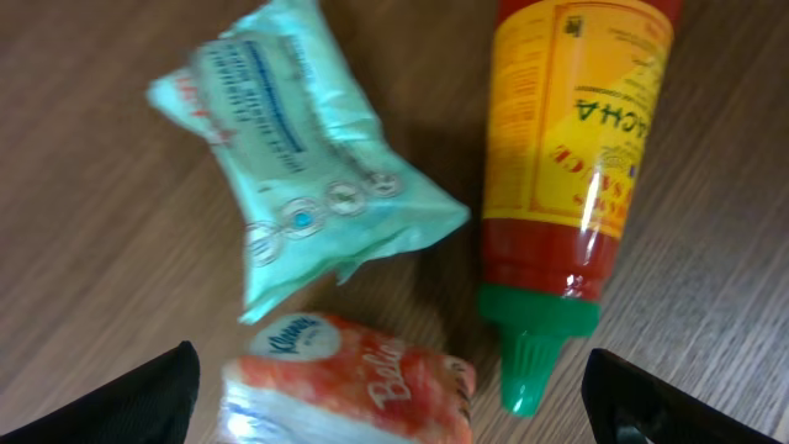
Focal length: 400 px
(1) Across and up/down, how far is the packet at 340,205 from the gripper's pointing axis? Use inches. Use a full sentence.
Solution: Aligning the claw with the packet at 340,205 in gripper coordinates takes 0.6 inches left and 0.8 inches up.
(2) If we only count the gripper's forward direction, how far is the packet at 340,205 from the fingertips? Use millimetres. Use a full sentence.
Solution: To be level with the packet at 340,205, the gripper must still advance 50 millimetres.
